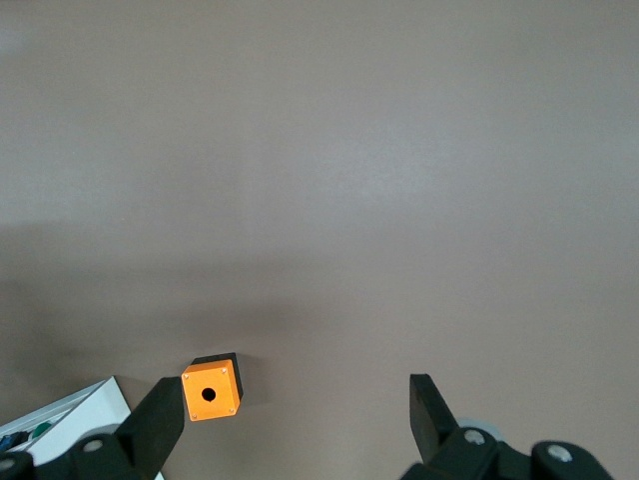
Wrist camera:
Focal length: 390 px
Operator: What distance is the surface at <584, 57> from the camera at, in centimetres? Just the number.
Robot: 60.0
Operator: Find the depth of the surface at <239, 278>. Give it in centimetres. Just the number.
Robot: 63.5
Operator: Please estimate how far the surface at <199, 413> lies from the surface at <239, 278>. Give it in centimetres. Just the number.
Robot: 21.7
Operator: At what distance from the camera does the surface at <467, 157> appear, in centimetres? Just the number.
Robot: 61.6
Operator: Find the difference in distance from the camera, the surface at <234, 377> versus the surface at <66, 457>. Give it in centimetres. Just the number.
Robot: 52.2
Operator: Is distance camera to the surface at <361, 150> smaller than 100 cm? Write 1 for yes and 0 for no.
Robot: 1
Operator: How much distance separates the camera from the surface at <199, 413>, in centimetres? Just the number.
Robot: 59.8
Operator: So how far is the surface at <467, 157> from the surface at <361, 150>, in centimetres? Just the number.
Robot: 17.0
